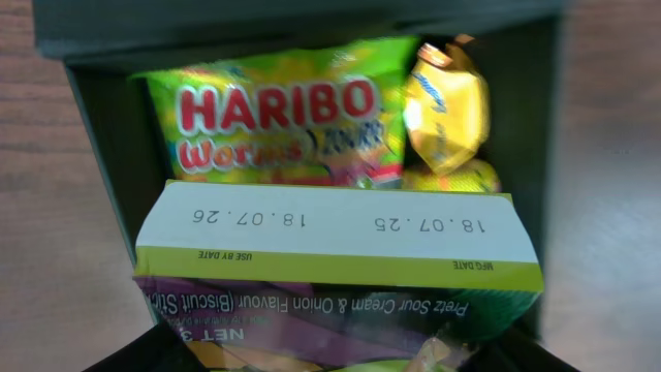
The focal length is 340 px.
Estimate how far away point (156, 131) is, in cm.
18.1
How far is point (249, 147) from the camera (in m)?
0.180
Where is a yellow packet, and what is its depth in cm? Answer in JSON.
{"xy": [446, 114], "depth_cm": 17.9}
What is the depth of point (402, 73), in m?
0.186
